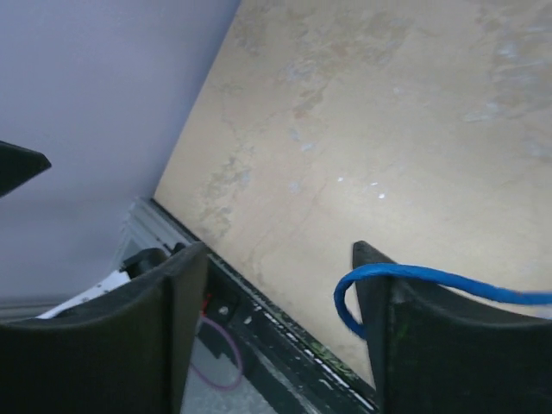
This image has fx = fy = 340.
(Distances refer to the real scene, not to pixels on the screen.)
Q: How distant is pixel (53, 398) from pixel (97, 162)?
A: The vector from pixel (97, 162) to pixel (53, 398) has a length of 722 millimeters.
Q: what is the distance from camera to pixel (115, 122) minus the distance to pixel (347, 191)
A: The front-to-back separation from pixel (347, 191) back to pixel (115, 122) is 157 millimeters.
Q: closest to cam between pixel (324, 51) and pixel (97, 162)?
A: Weighing pixel (324, 51) against pixel (97, 162) for camera distance, the nearer is pixel (324, 51).
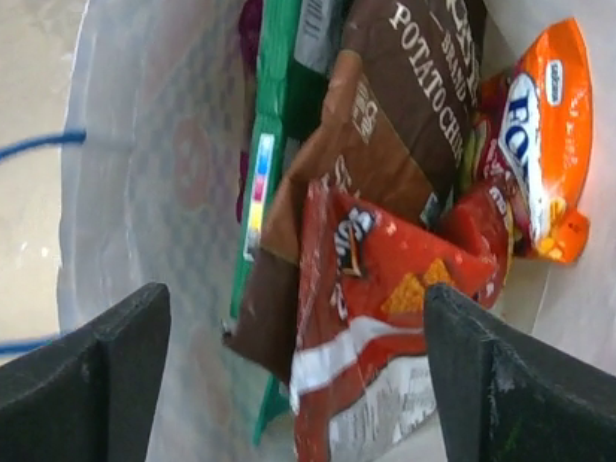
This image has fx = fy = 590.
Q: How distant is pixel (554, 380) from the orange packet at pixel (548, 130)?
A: The vector from the orange packet at pixel (548, 130) to pixel (554, 380) has a length of 263 millimeters.
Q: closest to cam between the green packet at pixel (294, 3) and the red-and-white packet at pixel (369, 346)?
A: Weighing the green packet at pixel (294, 3) against the red-and-white packet at pixel (369, 346) for camera distance, the nearer is the green packet.
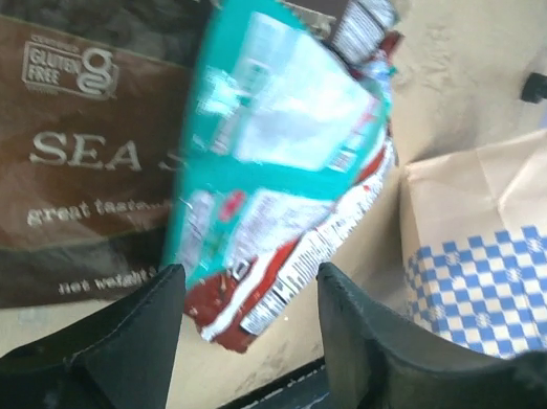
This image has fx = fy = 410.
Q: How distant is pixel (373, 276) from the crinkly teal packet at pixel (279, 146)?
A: The vector from the crinkly teal packet at pixel (279, 146) to pixel (373, 276) has a length of 384 millimeters.
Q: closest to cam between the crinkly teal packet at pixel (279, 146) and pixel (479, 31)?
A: Weighing the crinkly teal packet at pixel (279, 146) against pixel (479, 31) for camera distance, the nearer is the crinkly teal packet at pixel (279, 146).
